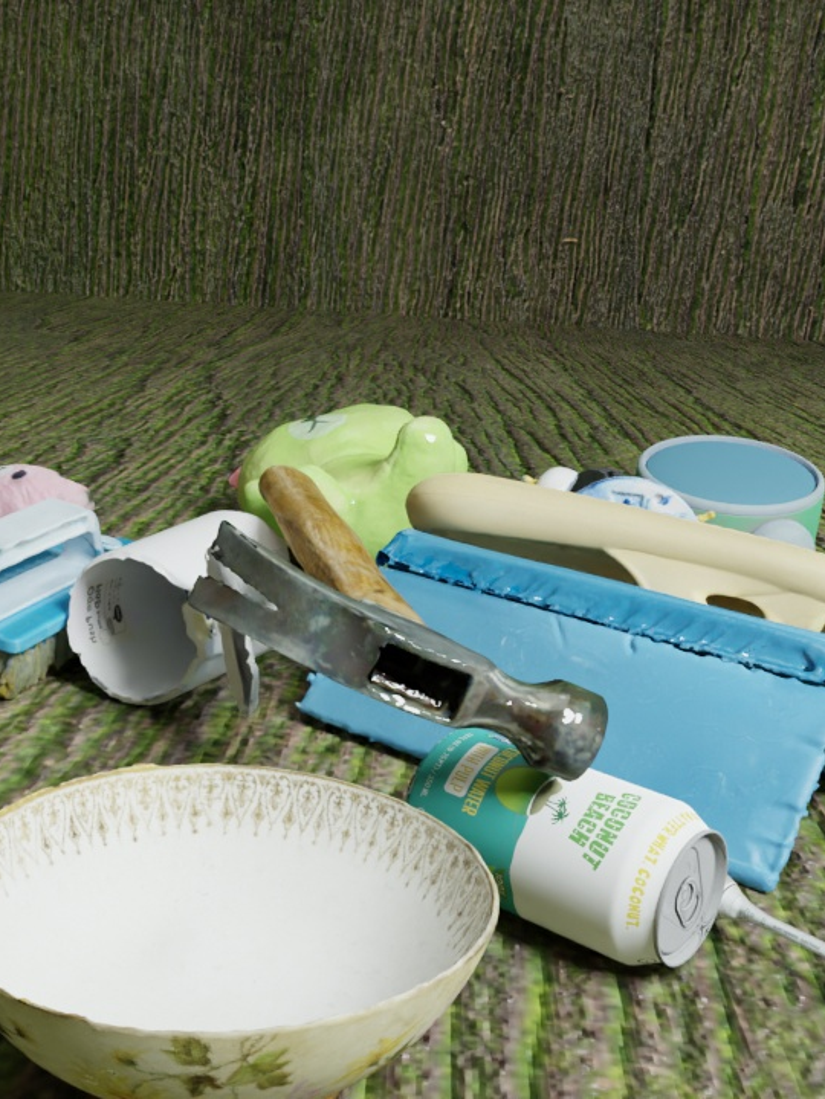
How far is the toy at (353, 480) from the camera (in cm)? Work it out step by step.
Edge pixels: (237, 471), (467, 471)
True size ≈ 14.9 cm
Size in the image = 467 - 237 = 230 px
Focal length ≈ 1400 px
Depth = focal length * true size / size in the image = 1400 * 14.9 / 230 = 90.7 cm
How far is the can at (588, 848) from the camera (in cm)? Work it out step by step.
Edge pixels: (406, 795), (720, 908)
True size ≈ 11.2 cm
Size in the image = sqrt((720 - 406)^2 + (908 - 795)^2) = 334 px
Depth = focal length * true size / size in the image = 1400 * 11.2 / 334 = 46.9 cm
